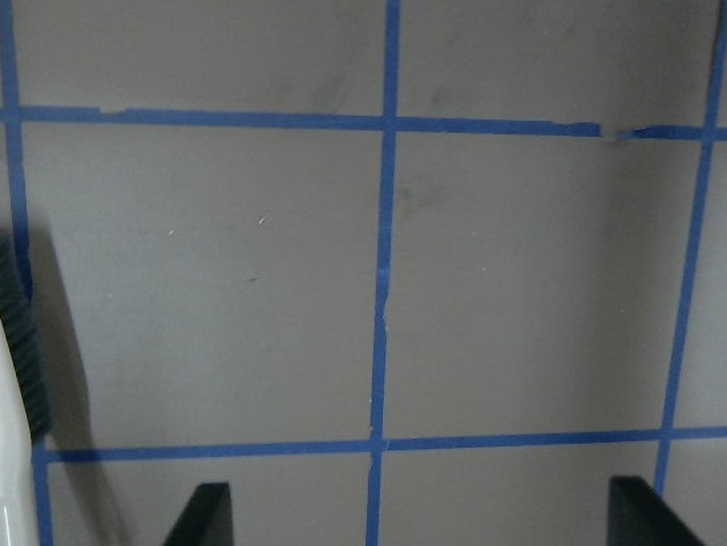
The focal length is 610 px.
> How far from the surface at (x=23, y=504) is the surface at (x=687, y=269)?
50.9 cm
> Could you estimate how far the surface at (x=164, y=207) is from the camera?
43.0 cm
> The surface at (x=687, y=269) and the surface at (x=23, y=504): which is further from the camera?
The surface at (x=687, y=269)
